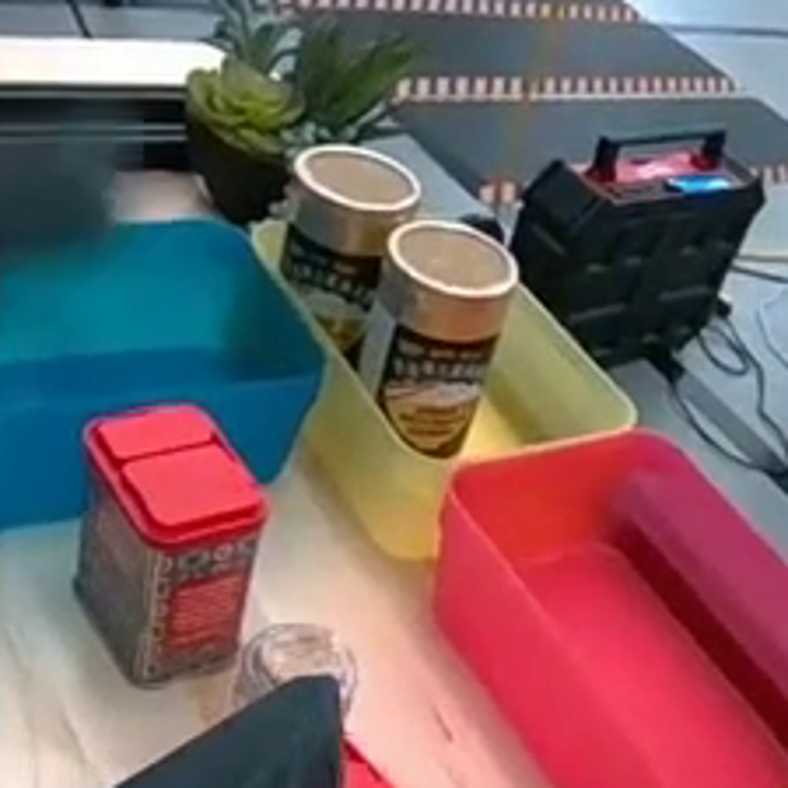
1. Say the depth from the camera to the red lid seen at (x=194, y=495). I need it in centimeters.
38.9
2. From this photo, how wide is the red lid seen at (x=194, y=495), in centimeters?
4.3
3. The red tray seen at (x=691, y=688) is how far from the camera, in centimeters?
50.4
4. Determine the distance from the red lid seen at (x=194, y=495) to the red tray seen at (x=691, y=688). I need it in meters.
0.233
